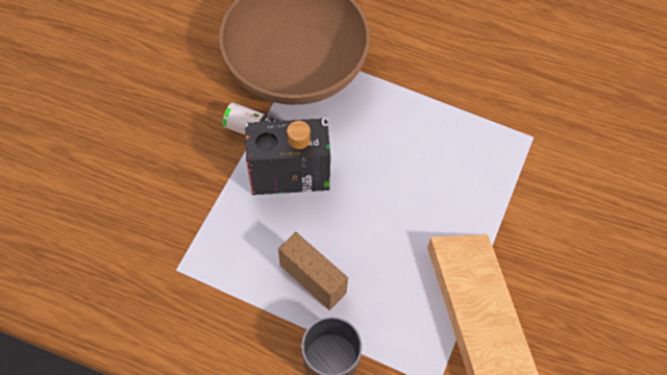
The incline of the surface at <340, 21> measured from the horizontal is 49 degrees.
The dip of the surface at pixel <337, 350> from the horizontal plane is 0 degrees.
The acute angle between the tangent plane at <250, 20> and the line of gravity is 40 degrees.
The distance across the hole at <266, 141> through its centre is 2 centimeters.
